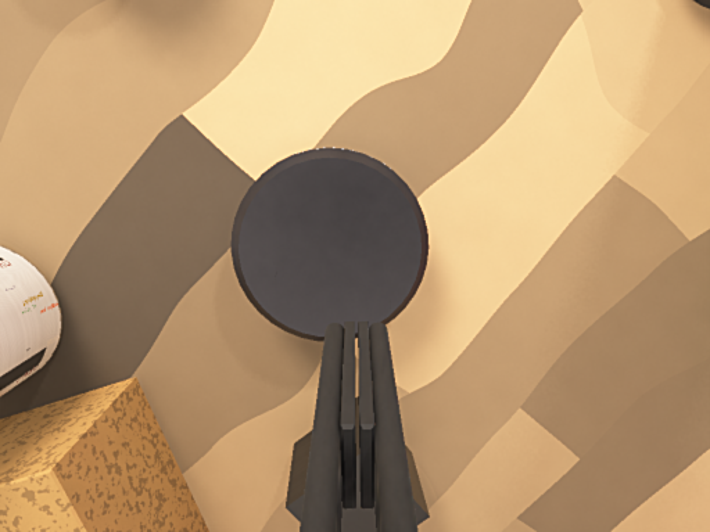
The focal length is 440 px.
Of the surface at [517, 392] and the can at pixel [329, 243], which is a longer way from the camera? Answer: The surface at [517, 392].
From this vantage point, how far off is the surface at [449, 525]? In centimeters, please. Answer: 26.3 cm.
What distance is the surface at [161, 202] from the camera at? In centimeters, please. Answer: 21.2 cm.
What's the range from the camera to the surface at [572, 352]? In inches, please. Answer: 9.5 in.
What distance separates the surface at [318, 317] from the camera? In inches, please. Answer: 7.6 in.
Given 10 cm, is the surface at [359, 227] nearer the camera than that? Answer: No.
